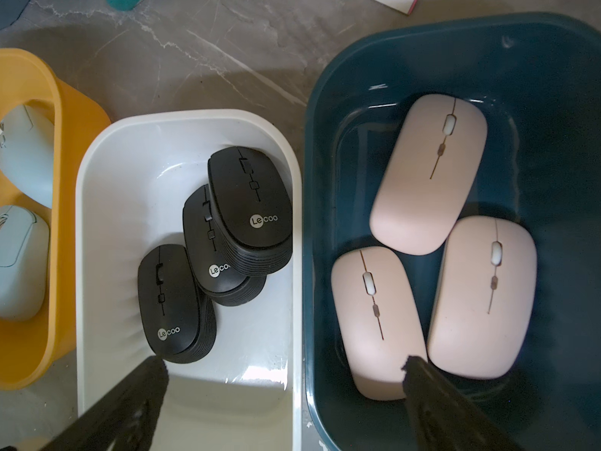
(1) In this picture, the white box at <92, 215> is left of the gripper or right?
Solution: left
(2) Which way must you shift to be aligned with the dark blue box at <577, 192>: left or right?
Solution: right
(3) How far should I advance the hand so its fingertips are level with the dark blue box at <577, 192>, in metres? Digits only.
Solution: 0.081
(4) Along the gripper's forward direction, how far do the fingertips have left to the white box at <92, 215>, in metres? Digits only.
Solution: 0.110
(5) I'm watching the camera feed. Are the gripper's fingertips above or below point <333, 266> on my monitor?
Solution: below
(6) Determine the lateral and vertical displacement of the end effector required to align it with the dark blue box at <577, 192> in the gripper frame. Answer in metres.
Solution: right 0.177; up 0.036
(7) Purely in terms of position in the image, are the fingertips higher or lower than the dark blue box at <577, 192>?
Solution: lower
